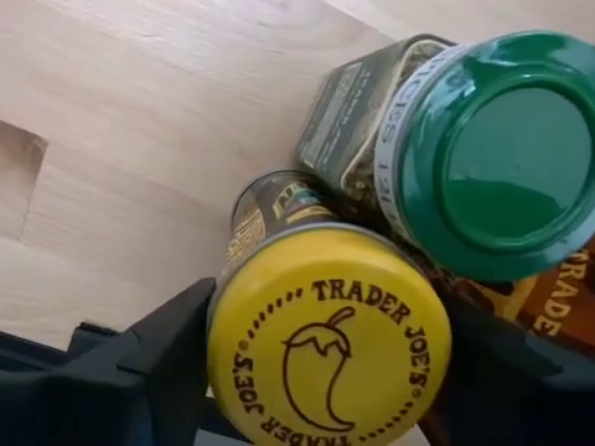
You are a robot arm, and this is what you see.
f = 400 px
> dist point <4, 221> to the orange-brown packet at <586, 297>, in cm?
20.2
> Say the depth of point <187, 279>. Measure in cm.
18.2
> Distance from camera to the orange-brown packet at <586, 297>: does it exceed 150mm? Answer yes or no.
no
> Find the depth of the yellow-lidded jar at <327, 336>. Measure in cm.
7.4
